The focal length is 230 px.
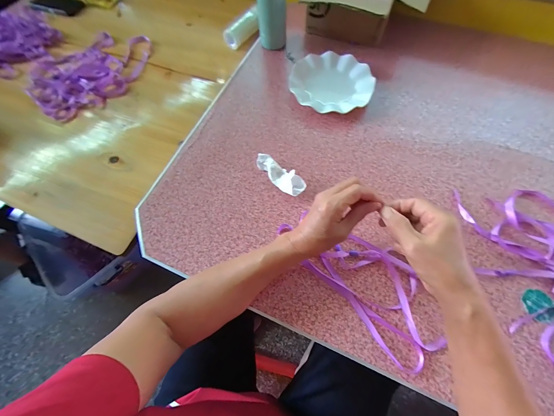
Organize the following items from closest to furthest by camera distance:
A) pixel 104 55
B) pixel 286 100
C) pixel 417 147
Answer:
pixel 417 147, pixel 286 100, pixel 104 55

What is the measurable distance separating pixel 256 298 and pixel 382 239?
0.232 meters

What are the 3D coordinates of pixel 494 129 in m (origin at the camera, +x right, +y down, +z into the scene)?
(0.446, -0.161, 0.477)

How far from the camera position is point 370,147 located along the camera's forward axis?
469mm

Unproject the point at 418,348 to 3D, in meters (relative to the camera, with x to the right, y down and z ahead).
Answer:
(0.200, 0.199, 0.329)

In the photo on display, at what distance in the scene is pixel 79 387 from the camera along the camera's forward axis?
0.709ft

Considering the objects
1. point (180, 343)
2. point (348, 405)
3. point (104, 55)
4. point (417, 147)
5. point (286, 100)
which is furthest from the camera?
point (104, 55)

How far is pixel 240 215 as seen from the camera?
1.388 feet

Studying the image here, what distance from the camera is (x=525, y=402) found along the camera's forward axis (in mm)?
207

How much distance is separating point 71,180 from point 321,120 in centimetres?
57.9

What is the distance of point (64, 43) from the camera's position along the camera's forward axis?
23.43 inches

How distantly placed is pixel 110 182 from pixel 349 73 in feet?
2.212

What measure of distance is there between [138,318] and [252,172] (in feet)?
0.962

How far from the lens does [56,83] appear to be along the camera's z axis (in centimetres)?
53.2

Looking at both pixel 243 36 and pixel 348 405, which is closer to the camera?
pixel 348 405

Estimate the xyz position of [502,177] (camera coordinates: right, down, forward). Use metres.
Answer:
(0.423, -0.058, 0.437)

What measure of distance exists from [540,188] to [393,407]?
91.1cm

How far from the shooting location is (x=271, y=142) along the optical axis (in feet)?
1.565

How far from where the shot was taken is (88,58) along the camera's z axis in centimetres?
54.4

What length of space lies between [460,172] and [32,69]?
94.2 cm

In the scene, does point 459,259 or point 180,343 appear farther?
point 180,343

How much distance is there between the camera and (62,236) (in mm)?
1147

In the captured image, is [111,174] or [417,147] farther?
[111,174]
